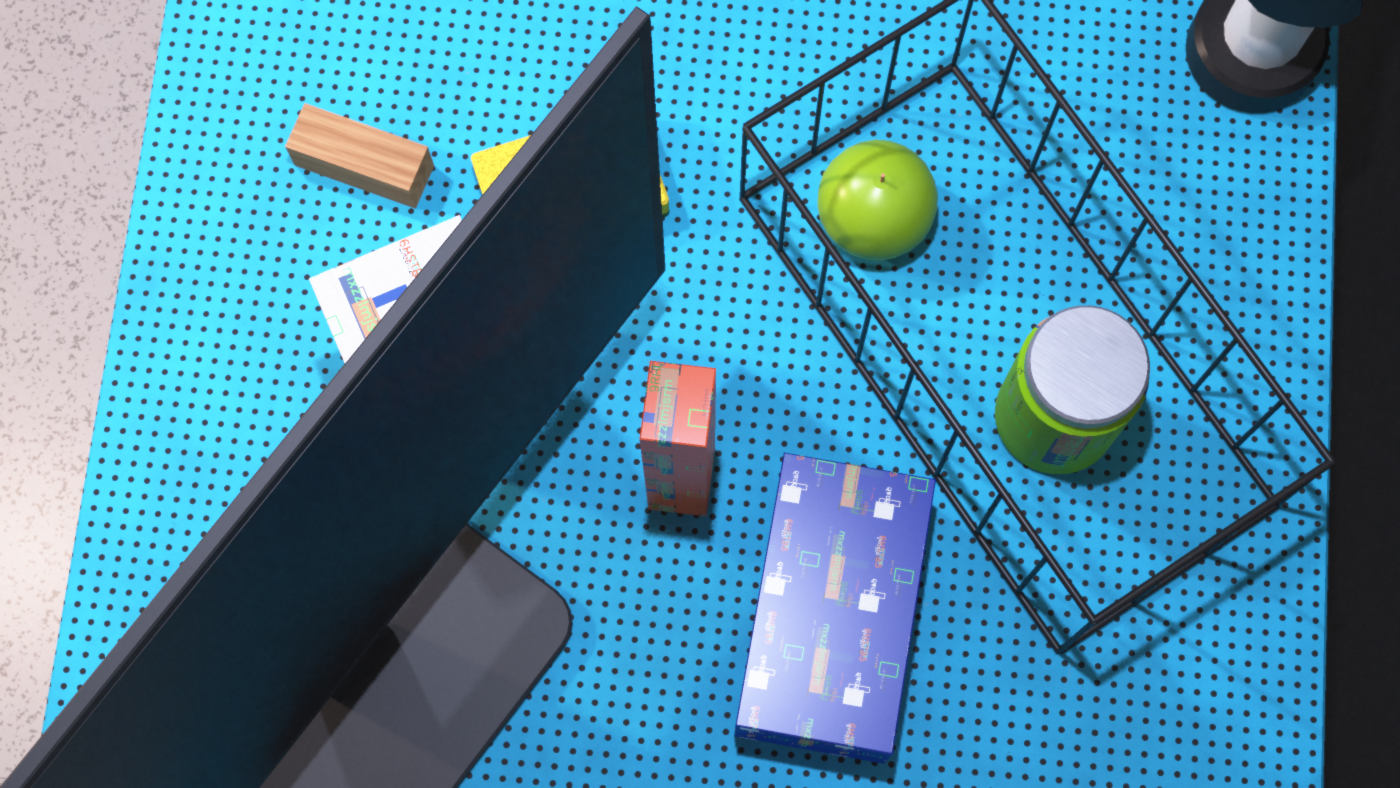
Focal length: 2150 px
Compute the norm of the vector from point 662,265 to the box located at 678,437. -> About 16 cm.
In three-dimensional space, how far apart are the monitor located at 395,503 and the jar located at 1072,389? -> About 41 cm.
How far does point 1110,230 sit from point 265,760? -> About 64 cm.
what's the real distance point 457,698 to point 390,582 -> About 15 cm.
